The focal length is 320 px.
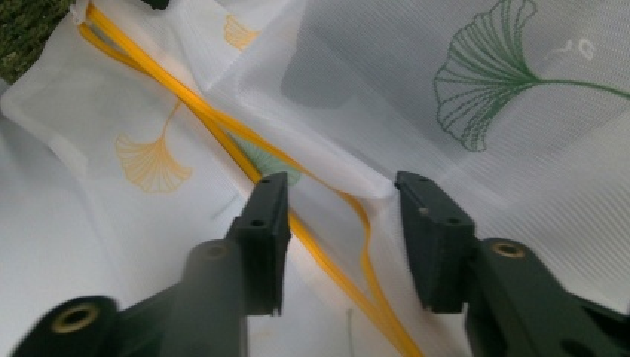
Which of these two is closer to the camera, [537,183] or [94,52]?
[537,183]

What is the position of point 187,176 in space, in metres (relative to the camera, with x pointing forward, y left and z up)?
(0.183, 0.072, 0.001)

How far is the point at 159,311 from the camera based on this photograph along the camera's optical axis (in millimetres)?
60

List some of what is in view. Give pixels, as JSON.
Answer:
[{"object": "yellow zipper", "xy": [223, 124]}]

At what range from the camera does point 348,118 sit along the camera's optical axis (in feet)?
0.56

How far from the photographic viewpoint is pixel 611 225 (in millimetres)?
98

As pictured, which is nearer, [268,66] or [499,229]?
[499,229]

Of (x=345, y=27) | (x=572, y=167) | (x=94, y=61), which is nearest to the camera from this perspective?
(x=572, y=167)

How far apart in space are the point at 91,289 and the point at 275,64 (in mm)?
154

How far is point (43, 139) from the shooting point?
216 millimetres

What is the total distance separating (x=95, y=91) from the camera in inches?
8.36

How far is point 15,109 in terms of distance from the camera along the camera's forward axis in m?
0.23

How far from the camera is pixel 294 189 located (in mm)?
159

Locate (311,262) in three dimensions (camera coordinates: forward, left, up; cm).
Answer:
(13.9, 0.1, -3.6)

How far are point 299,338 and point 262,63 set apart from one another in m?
0.13

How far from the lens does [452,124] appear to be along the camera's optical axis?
153 mm

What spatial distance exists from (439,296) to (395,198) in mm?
36

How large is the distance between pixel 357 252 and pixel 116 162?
0.16m
